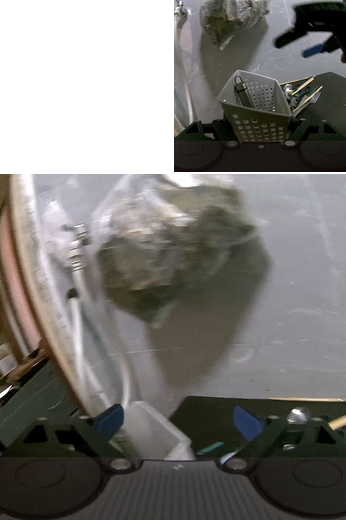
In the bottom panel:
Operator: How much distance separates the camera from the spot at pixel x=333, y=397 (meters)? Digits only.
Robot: 0.316
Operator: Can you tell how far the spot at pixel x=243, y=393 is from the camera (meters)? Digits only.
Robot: 0.439
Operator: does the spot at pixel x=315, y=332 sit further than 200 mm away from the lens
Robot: Yes.
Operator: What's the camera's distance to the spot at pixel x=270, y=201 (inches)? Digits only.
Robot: 9.2
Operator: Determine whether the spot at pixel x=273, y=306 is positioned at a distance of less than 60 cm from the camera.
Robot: Yes.
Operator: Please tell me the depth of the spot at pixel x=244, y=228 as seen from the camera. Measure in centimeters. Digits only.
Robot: 23.4
